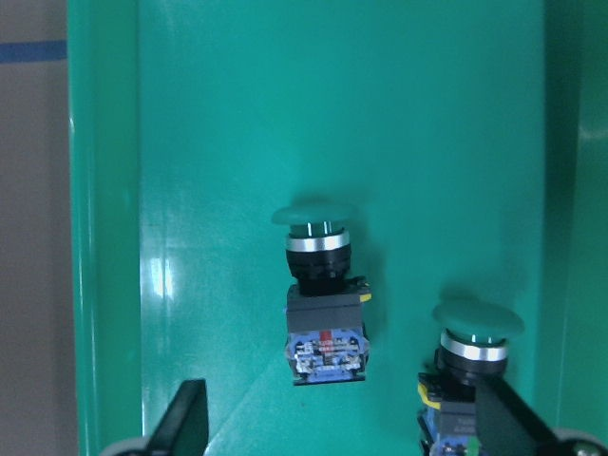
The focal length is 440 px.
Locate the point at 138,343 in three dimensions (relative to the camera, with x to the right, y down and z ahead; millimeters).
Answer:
(-84, 57, 223)

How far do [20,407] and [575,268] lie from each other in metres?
0.290

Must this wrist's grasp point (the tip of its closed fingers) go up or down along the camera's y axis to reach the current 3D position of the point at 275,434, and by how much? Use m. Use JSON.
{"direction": "down", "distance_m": 0.047}

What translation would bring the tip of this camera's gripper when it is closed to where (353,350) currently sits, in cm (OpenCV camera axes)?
(0.9, -0.6, 3.0)

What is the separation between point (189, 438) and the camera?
12.4cm

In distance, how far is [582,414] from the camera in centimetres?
20.7

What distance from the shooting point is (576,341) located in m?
0.210

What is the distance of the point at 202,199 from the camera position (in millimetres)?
217

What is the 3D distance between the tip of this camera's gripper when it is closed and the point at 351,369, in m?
0.033

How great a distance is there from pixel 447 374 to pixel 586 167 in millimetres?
116

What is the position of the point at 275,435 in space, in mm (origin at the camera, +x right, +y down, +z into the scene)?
(-15, 105, 226)

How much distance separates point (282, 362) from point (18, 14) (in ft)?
0.708

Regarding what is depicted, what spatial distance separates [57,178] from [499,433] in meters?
0.221

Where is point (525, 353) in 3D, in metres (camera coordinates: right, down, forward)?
(0.109, 0.061, 0.218)

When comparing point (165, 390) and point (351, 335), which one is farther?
point (165, 390)

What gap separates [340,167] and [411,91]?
49mm

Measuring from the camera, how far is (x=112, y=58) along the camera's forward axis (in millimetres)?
207

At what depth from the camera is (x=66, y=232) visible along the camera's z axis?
22.3 cm

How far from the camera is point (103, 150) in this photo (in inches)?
8.04

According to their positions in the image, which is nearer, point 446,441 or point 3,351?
point 446,441

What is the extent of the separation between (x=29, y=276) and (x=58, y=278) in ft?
0.050

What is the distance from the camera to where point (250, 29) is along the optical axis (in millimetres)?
210

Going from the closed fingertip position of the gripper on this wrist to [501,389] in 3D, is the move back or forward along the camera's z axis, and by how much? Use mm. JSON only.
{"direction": "back", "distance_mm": 29}

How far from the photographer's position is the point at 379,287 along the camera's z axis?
0.714ft

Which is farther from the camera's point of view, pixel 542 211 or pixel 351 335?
pixel 542 211
